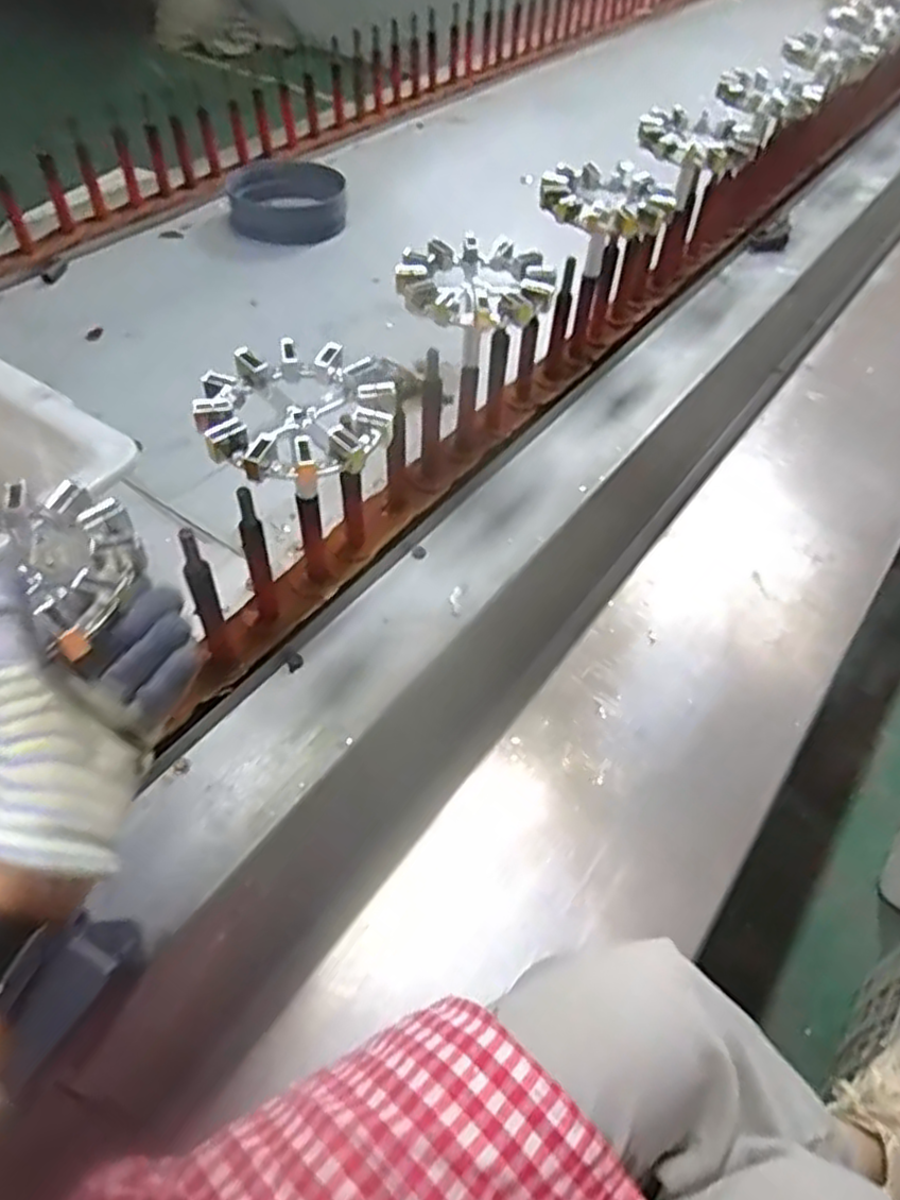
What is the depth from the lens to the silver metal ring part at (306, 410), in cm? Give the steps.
Opposite edges: (191, 410), (395, 410)
Actual size across the line of sight ≈ 13.6 cm
Size in pixels = 395 - 191 = 204 px
Focal length ≈ 760 px
Distance from the camera = focal length * actual size / size in pixels = 760 * 13.6 / 204 = 50.7 cm
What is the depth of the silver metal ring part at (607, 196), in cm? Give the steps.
Opposite edges: (538, 191), (676, 208)
Actual size across the line of sight ≈ 13.3 cm
Size in pixels = sqrt((676 - 538)^2 + (208 - 191)^2) = 139 px
Distance from the camera = focal length * actual size / size in pixels = 760 * 13.3 / 139 = 72.7 cm
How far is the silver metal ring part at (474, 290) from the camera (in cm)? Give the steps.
Opposite edges: (394, 275), (556, 289)
Actual size across the line of sight ≈ 13.1 cm
Size in pixels = sqrt((556 - 394)^2 + (289 - 275)^2) = 163 px
Distance from the camera = focal length * actual size / size in pixels = 760 * 13.1 / 163 = 61.1 cm
